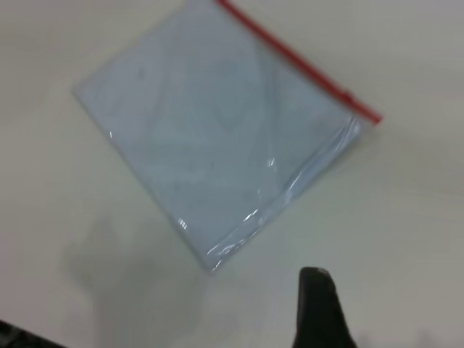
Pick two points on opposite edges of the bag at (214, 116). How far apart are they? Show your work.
True span ~ 22.8 cm
Edges: (141, 182), (290, 50)
Span in the image = sqrt((290 - 141)**2 + (182 - 50)**2) = 199 px
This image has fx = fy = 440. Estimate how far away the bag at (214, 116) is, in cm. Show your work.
Depth = focal length * true span / span in the image = 440 * 22.8 / 199 = 50.4 cm
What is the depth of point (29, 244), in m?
0.514
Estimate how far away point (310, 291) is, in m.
0.107
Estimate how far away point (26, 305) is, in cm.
48.7
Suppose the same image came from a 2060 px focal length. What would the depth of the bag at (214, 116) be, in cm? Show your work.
Depth = focal length * true span / span in the image = 2060 * 22.8 / 199 = 236.0 cm
